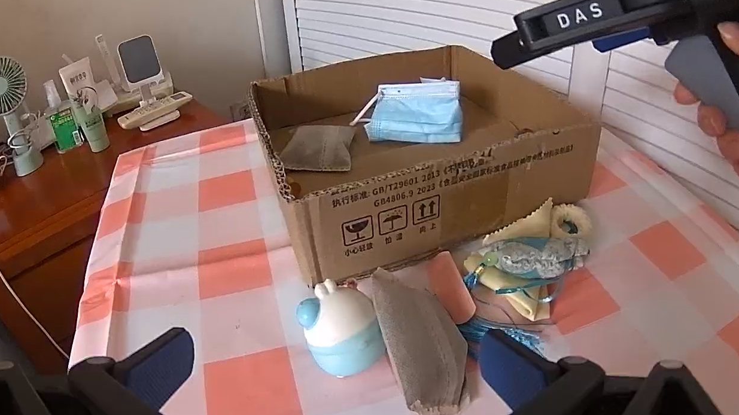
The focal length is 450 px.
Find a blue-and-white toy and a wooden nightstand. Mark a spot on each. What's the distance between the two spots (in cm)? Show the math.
Blue-and-white toy: at (343, 333), depth ≈ 22.7 cm
Wooden nightstand: at (37, 220), depth ≈ 51.9 cm
Difference in the image plane ≈ 42.4 cm
Depth difference = 51.9 - 22.7 = 29.2 cm
Straight-line distance = √(difference in the image plane² + depth difference²) = √(42.4² + 29.2²) = 51.5 cm
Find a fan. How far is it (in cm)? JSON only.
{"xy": [0, 80], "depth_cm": 55.7}
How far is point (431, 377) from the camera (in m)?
0.211
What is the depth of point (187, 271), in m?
0.328
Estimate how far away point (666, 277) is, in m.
0.269
